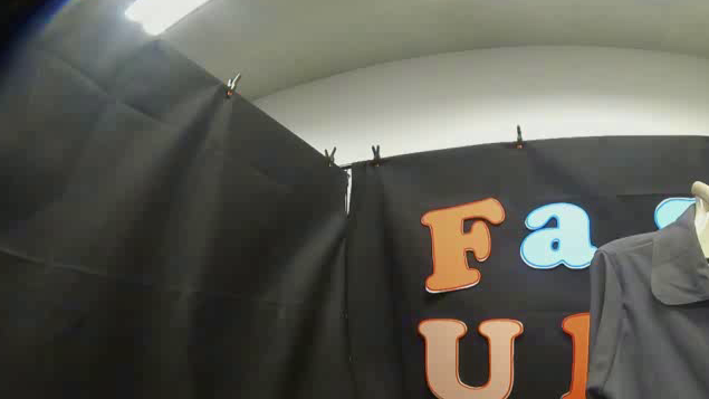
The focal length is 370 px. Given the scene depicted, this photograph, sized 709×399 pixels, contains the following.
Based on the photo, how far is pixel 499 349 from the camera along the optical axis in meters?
0.978

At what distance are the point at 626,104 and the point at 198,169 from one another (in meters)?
2.257

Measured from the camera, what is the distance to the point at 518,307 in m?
1.004

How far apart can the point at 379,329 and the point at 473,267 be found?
440 mm

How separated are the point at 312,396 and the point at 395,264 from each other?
2.081 feet

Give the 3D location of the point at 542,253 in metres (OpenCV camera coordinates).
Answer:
(0.597, 0.186, 1.050)

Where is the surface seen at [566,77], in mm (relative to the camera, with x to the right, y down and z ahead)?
(1295, -1028, 2060)

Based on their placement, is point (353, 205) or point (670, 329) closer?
point (670, 329)

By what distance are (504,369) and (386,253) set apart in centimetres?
67.8

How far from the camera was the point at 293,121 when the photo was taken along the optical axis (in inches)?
124.92

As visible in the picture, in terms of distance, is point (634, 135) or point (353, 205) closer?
point (634, 135)

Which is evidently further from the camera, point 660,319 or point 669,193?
point 669,193

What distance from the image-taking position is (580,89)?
1.960 m

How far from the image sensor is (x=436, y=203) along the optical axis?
54.59 inches

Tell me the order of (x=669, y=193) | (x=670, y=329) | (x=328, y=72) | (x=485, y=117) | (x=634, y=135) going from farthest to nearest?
(x=328, y=72) → (x=485, y=117) → (x=634, y=135) → (x=669, y=193) → (x=670, y=329)

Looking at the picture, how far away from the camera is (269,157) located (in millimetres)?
1219

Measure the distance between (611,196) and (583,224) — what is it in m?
0.160

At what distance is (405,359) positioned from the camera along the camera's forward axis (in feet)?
3.839

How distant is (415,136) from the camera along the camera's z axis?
2368 mm

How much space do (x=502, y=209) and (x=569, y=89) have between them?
1431 mm

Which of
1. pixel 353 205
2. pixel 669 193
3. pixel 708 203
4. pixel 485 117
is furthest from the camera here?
pixel 485 117

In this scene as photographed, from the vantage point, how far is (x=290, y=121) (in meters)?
3.188

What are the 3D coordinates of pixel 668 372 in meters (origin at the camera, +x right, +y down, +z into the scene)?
(0.366, 0.228, 0.268)
